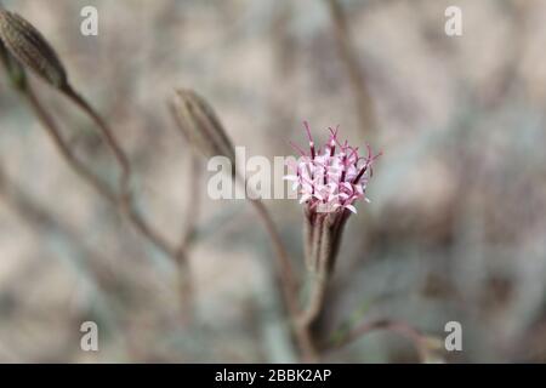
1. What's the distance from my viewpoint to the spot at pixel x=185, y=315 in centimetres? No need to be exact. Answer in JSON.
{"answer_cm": 21}
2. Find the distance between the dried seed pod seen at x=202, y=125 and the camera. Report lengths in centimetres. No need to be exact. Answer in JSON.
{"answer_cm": 16}
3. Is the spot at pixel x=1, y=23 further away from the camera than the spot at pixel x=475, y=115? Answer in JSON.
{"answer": false}
